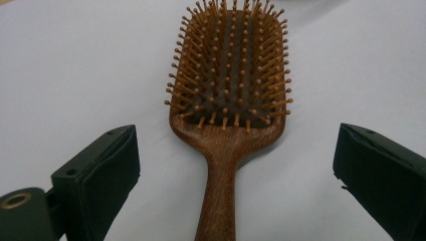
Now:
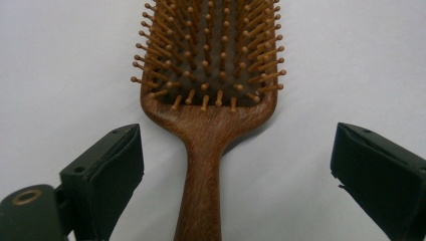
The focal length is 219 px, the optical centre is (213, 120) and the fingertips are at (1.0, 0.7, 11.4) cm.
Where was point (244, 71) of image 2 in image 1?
[258, 99]
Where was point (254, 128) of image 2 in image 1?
[265, 146]
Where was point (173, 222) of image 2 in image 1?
[194, 224]
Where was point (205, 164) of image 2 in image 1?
[223, 175]
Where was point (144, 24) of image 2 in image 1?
[175, 58]
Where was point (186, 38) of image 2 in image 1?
[211, 71]
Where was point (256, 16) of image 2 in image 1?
[268, 53]
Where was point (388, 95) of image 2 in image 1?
[384, 122]
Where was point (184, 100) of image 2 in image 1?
[207, 121]
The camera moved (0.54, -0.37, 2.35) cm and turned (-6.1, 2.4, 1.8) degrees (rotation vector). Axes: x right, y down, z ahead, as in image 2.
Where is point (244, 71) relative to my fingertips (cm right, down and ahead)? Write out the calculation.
Same point in image 1: (258, 99)
Lens distortion: small
Corrected for the turn = (258, 99) rotated by (6.1, -2.4, -1.8) degrees = (248, 74)
Parallax in x = 248 - 244 = 4 px, too small to triangulate
Depth by eye ≈ 12.4 cm
Right of the camera = (x - centre x) * depth / focal length = (244 - 213) * 12.4 / 219 = 1.8 cm
Down from the camera = (y - centre y) * depth / focal length = (71 - 120) * 12.4 / 219 = -2.8 cm
From the fingertips = (right, down, depth) - fingertips = (1.8, -2.8, 12.4) - (1.0, 0.7, 11.4) = (0.8, -3.5, 1.0) cm
Between the fingers? no
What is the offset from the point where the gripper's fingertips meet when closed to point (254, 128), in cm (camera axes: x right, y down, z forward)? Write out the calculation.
Same point in image 1: (265, 146)
Lens distortion: small
Corrected for the turn = (265, 146) rotated by (6.1, -2.4, -1.8) degrees = (256, 121)
Parallax in y = 121 - 128 = -7 px, too small to triangulate
Depth by eye ≈ 12.4 cm
Right of the camera = (x - centre x) * depth / focal length = (254 - 213) * 12.4 / 219 = 2.3 cm
Down from the camera = (y - centre y) * depth / focal length = (128 - 120) * 12.4 / 219 = 0.5 cm
From the fingertips = (right, down, depth) - fingertips = (2.3, 0.5, 12.4) - (1.0, 0.7, 11.4) = (1.3, -0.2, 1.0) cm
Between the fingers? maybe
